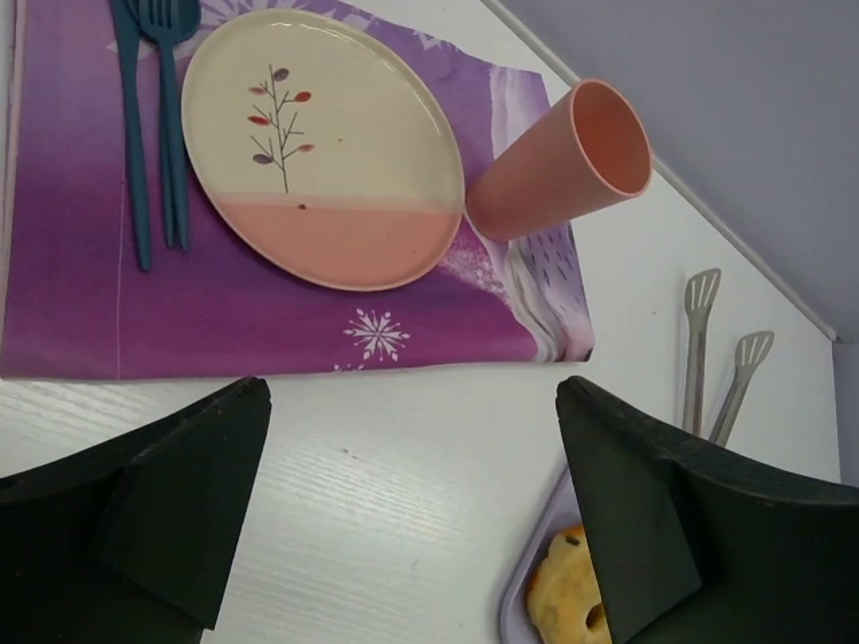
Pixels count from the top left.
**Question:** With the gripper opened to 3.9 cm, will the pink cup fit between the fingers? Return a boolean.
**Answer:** false

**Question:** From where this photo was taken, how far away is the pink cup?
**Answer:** Its depth is about 35.0 cm.

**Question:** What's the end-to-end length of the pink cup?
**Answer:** I'd say 13.9 cm.

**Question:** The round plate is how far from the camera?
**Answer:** Depth: 36.1 cm.

